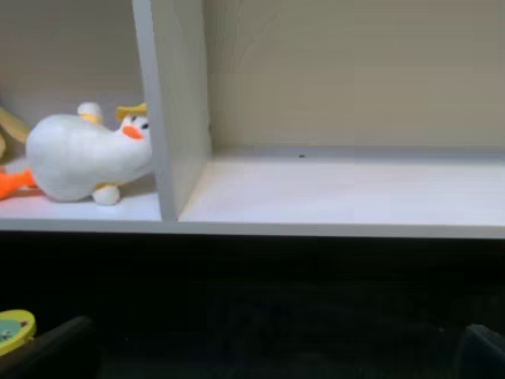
<question>Is the white duck plush at (88, 159) leftward or rightward of the gripper?</question>
<answer>Left</answer>
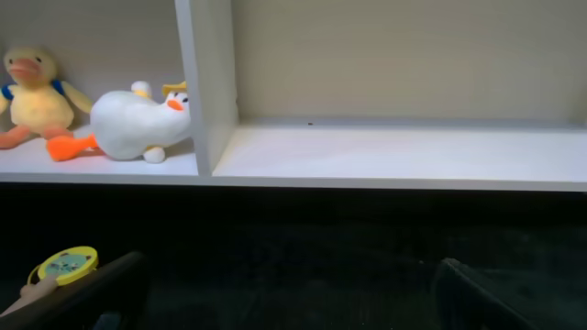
<question>Is the yellow duck plush at (41, 111) leftward or rightward of the gripper?</question>
<answer>Left</answer>
